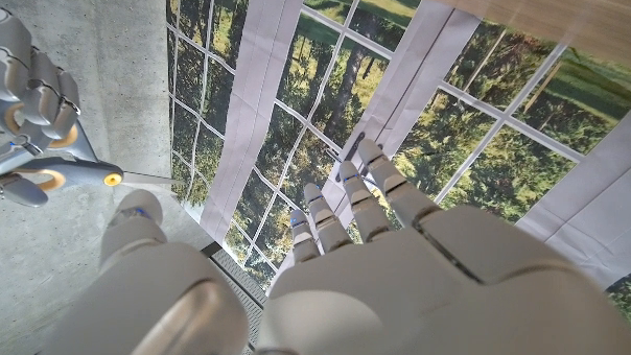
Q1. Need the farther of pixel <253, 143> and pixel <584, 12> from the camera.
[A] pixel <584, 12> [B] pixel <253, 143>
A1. [B] pixel <253, 143>

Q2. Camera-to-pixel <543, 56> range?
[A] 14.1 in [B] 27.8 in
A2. [A] 14.1 in

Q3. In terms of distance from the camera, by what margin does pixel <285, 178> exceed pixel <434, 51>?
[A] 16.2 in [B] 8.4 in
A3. [B] 8.4 in

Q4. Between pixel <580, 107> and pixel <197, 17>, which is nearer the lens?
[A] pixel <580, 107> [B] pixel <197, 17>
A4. [A] pixel <580, 107>

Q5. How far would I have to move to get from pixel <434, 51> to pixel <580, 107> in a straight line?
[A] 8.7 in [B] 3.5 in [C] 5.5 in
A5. [A] 8.7 in

